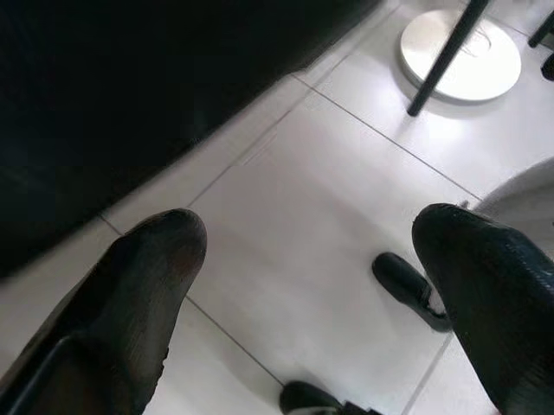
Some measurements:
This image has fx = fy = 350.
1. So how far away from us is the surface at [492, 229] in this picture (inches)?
3.0 in
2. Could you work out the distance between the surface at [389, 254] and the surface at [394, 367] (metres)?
0.201 m
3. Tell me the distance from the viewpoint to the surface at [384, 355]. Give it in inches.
24.2 in
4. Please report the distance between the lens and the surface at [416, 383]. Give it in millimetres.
603 mm
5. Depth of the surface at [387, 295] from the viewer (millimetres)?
662 mm
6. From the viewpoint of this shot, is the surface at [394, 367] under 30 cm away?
no
